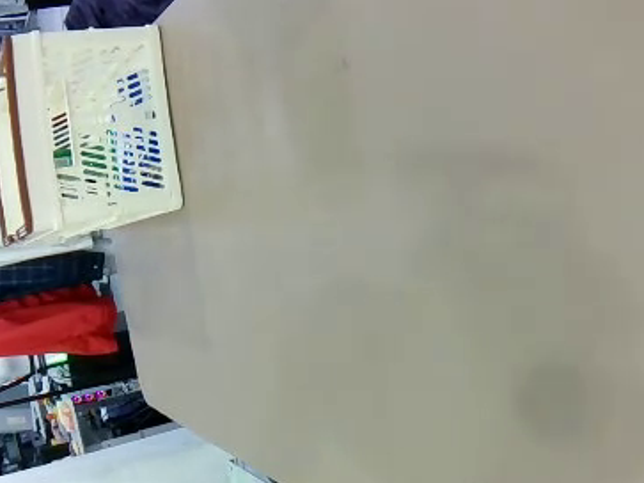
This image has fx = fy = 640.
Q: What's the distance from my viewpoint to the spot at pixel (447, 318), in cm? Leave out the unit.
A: 43.5
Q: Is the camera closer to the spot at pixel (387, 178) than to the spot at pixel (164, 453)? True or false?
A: True.
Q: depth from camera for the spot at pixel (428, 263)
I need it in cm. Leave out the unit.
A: 44.5
